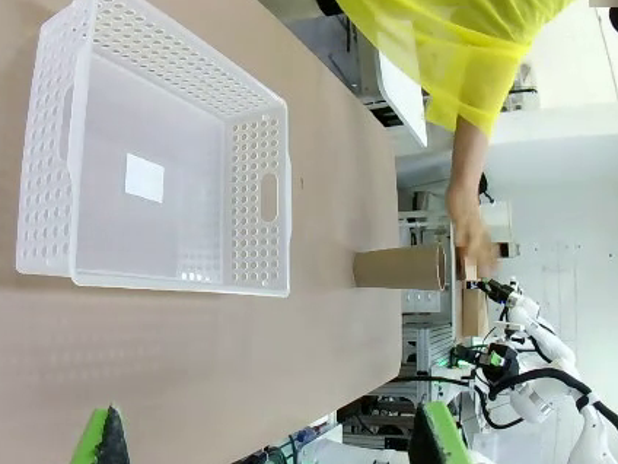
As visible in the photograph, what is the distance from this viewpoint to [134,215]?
1.440 feet

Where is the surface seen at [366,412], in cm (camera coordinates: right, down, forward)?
(34.7, 103.3, 292.8)

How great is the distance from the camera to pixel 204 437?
0.500 meters

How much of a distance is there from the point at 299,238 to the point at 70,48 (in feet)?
1.516

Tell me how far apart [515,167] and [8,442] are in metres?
4.524

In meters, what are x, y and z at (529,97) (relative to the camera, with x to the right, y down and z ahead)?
(1.811, -1.113, 3.988)

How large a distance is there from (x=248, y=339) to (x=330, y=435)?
634 millimetres

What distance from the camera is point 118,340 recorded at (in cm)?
40.7

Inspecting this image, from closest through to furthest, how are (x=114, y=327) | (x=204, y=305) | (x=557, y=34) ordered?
1. (x=114, y=327)
2. (x=204, y=305)
3. (x=557, y=34)

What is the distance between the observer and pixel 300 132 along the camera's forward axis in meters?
0.766

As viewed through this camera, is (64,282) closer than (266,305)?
Yes

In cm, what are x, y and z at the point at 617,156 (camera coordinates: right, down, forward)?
(259.9, -66.6, 391.2)

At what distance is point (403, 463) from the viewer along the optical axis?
1.016m

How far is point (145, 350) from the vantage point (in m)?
0.434

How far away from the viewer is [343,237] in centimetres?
89.3

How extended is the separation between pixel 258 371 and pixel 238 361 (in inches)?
1.87

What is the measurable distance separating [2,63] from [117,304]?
21.2cm

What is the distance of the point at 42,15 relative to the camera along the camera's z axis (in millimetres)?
352

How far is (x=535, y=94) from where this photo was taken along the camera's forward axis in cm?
397.6

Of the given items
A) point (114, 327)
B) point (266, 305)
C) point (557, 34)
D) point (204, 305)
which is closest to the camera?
point (114, 327)

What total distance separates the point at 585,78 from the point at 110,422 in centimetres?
453.8

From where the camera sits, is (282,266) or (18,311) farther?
(282,266)

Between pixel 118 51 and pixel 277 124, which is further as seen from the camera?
pixel 277 124
